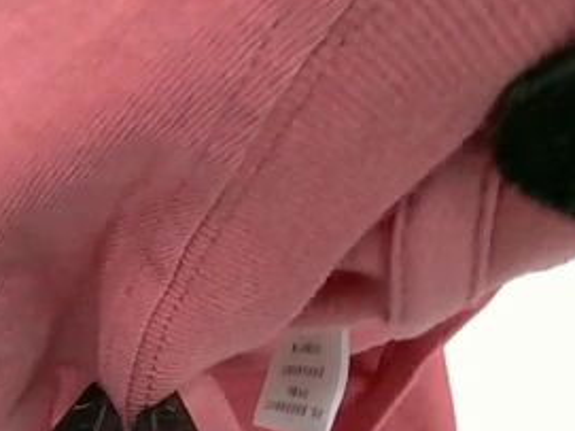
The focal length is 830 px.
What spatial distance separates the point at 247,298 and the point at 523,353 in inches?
8.21

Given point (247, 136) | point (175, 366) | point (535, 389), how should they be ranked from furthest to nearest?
point (535, 389)
point (175, 366)
point (247, 136)

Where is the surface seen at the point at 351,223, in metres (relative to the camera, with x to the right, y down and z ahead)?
(0.007, 0.001, 0.104)

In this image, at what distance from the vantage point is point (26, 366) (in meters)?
0.127

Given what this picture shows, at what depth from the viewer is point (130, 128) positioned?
9.6cm

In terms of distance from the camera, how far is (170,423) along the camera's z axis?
0.115m

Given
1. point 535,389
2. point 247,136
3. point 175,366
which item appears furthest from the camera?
point 535,389

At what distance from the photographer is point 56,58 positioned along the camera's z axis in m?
0.102

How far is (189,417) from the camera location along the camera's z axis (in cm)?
12.0

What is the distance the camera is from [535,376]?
297mm

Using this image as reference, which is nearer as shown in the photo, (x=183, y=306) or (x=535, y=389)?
(x=183, y=306)

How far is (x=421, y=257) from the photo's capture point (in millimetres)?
120

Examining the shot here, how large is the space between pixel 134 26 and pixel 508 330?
229 millimetres

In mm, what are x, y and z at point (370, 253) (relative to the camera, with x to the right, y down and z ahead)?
(11, 6, 122)

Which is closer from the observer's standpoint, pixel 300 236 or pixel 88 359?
pixel 300 236

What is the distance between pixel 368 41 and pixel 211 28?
1.7cm

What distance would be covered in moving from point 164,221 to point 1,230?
2.3 cm

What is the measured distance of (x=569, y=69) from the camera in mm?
83

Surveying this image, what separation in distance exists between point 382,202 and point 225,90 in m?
0.024

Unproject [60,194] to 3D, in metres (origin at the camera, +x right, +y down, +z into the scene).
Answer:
(-0.029, -0.003, 0.103)

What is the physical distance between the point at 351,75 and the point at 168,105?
0.020 m

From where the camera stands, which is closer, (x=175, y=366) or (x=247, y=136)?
(x=247, y=136)

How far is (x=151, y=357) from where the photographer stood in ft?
0.377
